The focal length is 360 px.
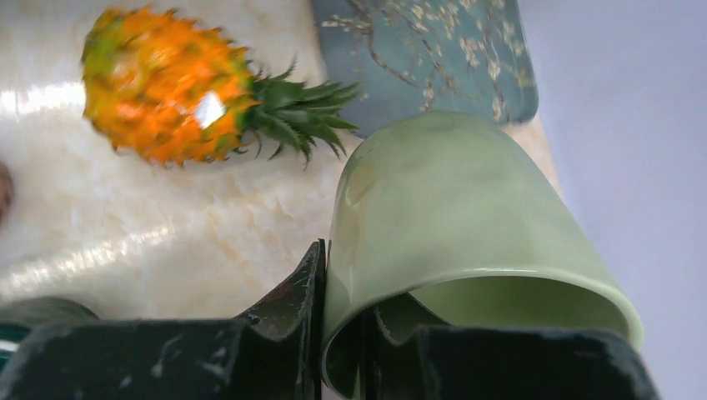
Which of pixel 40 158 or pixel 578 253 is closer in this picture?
pixel 578 253

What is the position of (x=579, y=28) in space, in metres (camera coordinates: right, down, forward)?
(0.287, -0.221, 0.452)

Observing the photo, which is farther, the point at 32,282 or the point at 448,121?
the point at 32,282

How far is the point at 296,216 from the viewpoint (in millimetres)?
333

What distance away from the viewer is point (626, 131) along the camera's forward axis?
1.441 ft

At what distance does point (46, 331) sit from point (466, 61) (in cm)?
48.5

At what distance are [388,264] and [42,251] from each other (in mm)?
274

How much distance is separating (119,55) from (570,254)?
23.8cm

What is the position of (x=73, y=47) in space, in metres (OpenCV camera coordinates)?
(-0.211, -0.117, 0.268)

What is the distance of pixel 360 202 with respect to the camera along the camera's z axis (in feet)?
0.38

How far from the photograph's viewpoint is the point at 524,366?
32 mm

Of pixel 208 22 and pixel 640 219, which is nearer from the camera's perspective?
pixel 208 22

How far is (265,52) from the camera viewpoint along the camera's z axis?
0.34 meters

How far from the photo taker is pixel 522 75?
49.2cm

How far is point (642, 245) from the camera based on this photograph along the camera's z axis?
0.46 metres

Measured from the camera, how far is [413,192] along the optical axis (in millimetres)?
105

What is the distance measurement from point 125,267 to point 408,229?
25.6cm

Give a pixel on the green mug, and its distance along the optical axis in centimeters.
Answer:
[450, 217], 9.5 centimeters
